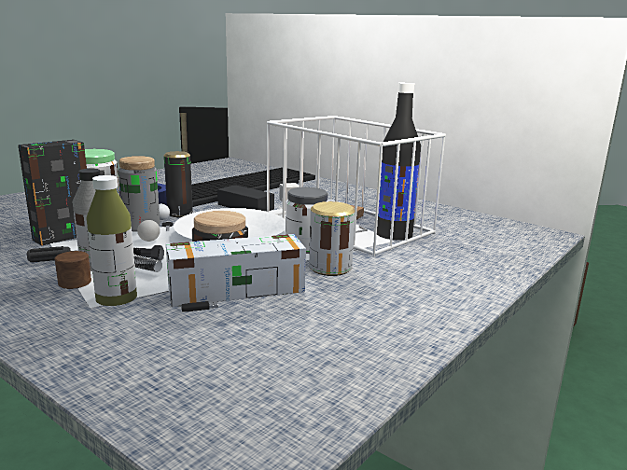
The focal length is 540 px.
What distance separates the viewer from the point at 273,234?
3.398ft

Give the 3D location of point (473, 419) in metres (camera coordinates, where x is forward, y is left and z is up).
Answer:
(1.441, -0.432, -0.497)

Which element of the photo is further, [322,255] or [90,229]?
[322,255]

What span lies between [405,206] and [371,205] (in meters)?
0.261

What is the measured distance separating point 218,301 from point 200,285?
0.038 meters

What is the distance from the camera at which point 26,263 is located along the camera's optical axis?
3.034ft

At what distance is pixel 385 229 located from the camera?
108.0cm

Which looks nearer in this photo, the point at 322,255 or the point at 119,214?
the point at 119,214

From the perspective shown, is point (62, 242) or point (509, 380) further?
point (509, 380)

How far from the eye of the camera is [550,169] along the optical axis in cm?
115.7

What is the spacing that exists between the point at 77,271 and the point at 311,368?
1.328 ft

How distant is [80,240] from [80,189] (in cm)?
8.0

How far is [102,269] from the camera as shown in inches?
30.17

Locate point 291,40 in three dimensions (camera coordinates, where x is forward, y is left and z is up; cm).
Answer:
(153.4, 6.1, 54.7)

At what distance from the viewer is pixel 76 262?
0.823 metres

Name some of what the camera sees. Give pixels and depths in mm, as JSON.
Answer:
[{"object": "bolt", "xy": [150, 253], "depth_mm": 936}, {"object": "can", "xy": [331, 238], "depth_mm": 878}, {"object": "box", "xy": [235, 269], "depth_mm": 793}]

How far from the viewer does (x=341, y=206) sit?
2.963 feet

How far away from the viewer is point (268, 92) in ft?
5.373
